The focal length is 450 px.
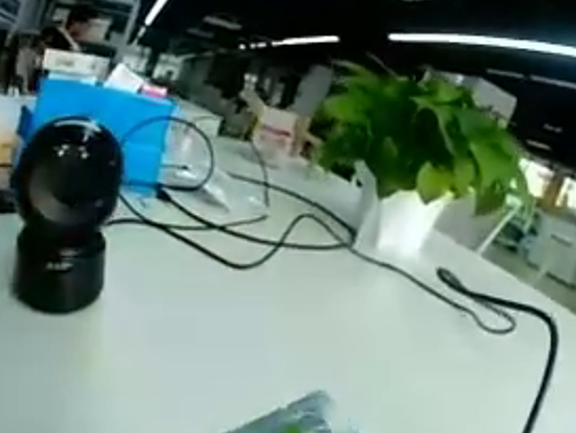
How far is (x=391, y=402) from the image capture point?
0.302 m

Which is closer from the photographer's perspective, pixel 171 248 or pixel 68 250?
pixel 68 250

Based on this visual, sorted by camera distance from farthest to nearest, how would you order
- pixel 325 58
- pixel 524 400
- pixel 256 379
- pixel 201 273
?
1. pixel 325 58
2. pixel 201 273
3. pixel 524 400
4. pixel 256 379

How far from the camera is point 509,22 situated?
12.458ft

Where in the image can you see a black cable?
[543, 387]

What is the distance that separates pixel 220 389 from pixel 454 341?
10.87 inches

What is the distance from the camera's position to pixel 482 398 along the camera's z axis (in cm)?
33.1

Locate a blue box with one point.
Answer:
(98, 115)

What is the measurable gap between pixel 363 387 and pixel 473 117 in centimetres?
46.0

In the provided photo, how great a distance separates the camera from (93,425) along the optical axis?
21.3 cm

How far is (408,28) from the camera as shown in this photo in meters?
5.088

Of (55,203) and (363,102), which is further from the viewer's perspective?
(363,102)

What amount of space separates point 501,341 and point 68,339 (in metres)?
0.454

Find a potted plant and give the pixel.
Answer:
[425, 136]

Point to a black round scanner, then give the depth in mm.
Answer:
(62,224), 306 mm

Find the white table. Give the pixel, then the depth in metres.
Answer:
(129, 368), 0.273 metres

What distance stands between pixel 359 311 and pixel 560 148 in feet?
17.964

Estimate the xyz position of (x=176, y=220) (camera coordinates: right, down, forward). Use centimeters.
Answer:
(-15.0, 0.2, 58.8)

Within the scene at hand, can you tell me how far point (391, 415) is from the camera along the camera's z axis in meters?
0.286

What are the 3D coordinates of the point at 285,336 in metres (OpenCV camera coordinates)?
(-0.003, 0.099, 0.366)

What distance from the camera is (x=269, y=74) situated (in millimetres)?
6039

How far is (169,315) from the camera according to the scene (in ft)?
1.160
